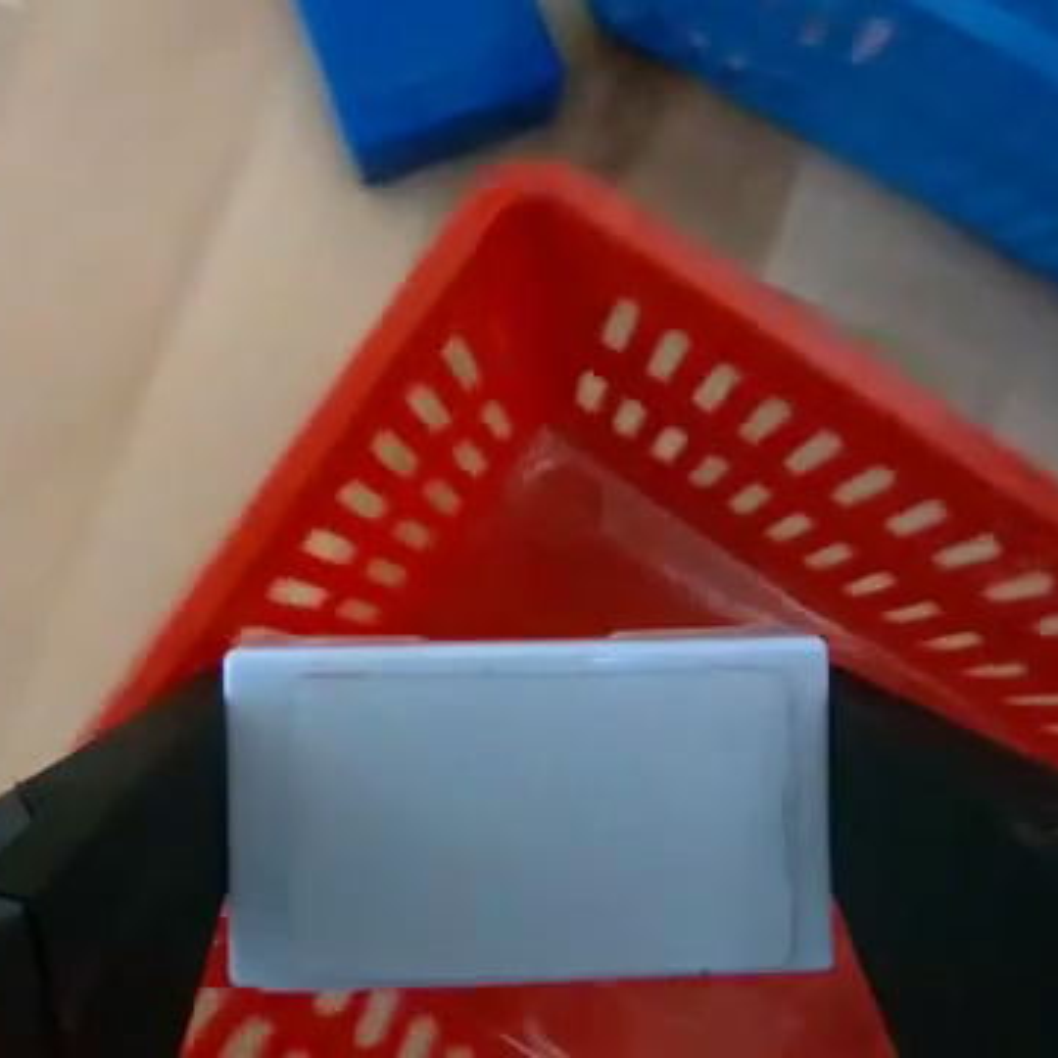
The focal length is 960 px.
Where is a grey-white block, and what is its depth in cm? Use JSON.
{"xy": [530, 809], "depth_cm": 8.9}
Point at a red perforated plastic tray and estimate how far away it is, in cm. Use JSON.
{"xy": [577, 336], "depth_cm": 11.9}
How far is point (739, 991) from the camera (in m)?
0.15
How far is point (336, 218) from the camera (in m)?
0.15
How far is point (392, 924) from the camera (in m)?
0.09
